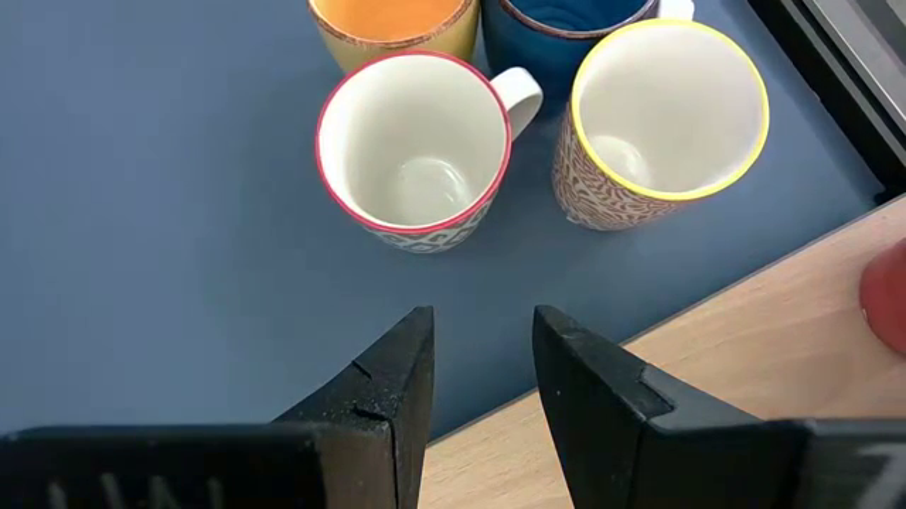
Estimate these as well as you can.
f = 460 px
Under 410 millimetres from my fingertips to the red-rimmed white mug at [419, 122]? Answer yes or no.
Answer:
Yes.
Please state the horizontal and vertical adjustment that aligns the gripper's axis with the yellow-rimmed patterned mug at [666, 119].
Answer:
106 millimetres to the right and 37 millimetres up.
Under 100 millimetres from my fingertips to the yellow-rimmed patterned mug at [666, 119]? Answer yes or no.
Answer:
No.
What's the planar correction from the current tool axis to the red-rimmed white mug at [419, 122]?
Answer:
29 millimetres to the left and 36 millimetres up.
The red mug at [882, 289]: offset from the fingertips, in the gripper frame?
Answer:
202 millimetres to the right, 39 millimetres down and 111 millimetres forward.
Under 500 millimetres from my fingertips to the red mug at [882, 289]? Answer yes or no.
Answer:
Yes.
